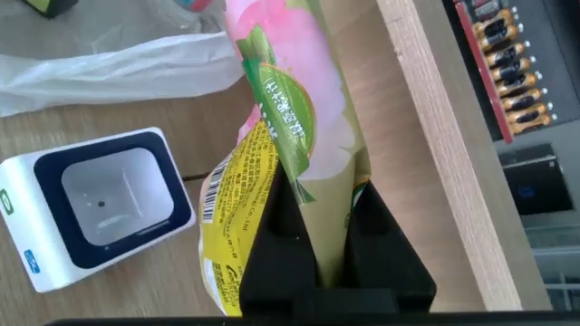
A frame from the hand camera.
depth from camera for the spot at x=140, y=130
24.7 centimetres
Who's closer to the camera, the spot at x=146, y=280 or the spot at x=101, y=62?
the spot at x=101, y=62
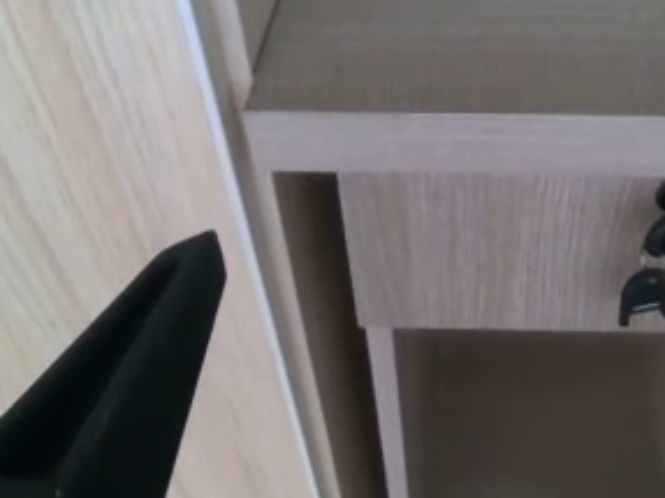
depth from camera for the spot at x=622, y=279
34.8 centimetres
